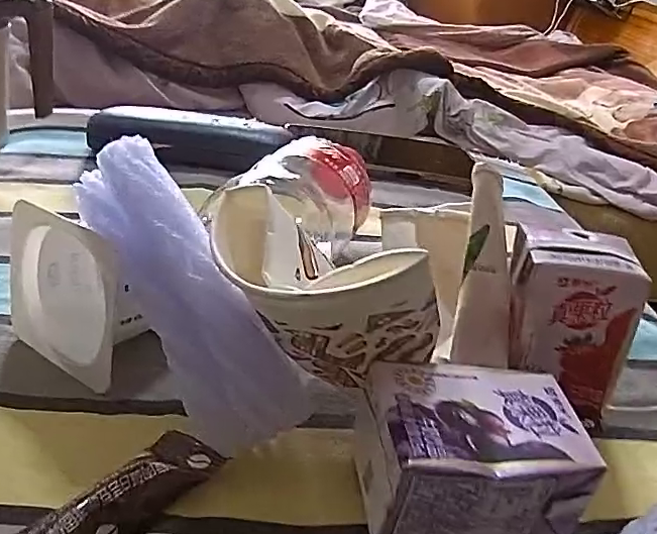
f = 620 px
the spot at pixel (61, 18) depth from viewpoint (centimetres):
76.9
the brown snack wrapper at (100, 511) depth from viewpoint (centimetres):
14.9
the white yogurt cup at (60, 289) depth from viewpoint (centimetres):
21.1
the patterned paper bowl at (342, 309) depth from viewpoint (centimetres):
17.1
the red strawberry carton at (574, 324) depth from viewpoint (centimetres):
22.9
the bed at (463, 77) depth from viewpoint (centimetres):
101.8
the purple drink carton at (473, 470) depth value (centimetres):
16.0
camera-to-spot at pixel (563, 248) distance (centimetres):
22.4
